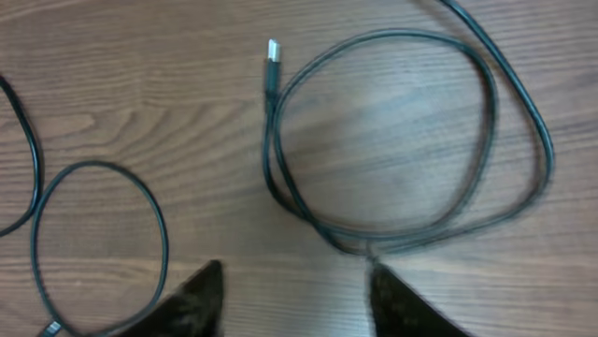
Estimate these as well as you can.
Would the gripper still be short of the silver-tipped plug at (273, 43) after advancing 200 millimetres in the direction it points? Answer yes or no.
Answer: no
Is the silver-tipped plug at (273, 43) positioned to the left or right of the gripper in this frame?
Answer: left
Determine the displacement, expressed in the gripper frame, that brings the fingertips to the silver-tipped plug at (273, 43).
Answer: 20 millimetres left / 57 millimetres up / 171 millimetres forward
